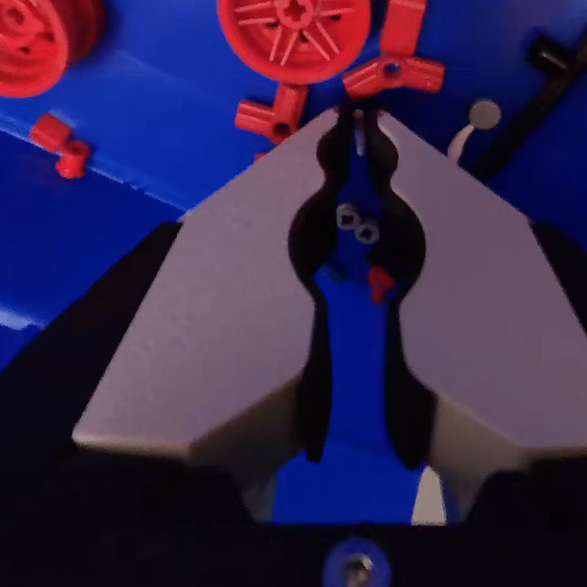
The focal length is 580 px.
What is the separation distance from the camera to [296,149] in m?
0.113

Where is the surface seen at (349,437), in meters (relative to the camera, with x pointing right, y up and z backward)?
(0.016, -0.034, -0.159)

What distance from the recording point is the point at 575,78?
0.122 m

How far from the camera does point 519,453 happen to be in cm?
6.6

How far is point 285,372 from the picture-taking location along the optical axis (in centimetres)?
7.6

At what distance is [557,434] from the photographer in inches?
2.64

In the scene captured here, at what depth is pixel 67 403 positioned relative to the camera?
0.249 ft

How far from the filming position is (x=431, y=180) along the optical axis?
0.103 m

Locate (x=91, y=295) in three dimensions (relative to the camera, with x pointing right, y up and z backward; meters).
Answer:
(-0.028, 0.001, -0.089)

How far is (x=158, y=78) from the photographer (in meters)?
0.145

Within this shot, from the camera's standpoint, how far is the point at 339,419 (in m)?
0.161

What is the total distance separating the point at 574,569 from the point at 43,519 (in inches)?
1.99

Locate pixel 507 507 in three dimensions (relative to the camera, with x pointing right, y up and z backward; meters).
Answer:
(0.022, -0.020, -0.061)
